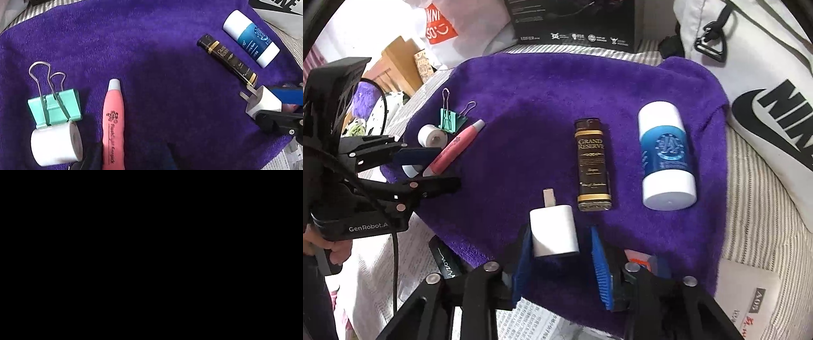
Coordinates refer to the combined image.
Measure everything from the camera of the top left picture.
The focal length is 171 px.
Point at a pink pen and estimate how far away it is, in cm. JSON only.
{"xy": [112, 133], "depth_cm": 12.0}
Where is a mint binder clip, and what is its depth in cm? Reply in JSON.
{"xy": [55, 109], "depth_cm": 12.5}
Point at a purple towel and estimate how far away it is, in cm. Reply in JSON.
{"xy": [136, 37], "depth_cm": 17.4}
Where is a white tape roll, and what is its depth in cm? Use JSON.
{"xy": [55, 145], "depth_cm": 10.1}
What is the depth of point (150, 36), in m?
0.176
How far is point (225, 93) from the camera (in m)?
0.151
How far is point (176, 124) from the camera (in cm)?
13.7
